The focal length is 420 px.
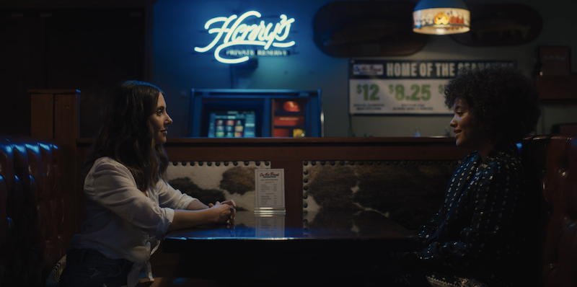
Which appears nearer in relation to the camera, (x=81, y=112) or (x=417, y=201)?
(x=417, y=201)

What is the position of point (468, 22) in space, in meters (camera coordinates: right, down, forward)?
(1.68, -1.13, 3.97)

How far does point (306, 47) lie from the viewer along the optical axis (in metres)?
5.32

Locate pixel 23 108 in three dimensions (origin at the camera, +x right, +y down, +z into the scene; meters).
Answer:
(-3.18, -0.42, 5.08)

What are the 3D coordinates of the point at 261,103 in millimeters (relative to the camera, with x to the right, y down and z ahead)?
(-329, -486, 5148)

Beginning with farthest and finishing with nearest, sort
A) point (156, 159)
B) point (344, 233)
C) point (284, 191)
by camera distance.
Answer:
point (284, 191)
point (156, 159)
point (344, 233)

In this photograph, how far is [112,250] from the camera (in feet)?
5.12

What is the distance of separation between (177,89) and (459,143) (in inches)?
159

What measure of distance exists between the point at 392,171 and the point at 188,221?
1219 mm

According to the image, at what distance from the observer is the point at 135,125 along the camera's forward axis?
170 cm

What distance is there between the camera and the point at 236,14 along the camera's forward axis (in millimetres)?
5320

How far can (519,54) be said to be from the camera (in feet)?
17.5

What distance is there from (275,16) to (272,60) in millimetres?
554

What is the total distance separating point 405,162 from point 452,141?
28cm

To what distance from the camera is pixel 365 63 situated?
17.3 ft

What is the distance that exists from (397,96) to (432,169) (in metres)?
3.06

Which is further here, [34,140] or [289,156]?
[289,156]

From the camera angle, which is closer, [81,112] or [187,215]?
[187,215]

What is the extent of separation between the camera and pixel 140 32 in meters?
5.26

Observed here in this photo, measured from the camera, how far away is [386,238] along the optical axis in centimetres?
138

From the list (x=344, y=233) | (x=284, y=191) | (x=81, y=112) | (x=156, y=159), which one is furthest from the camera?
(x=81, y=112)

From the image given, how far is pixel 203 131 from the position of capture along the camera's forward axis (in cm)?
506

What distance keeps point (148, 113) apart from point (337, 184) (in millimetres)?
1087
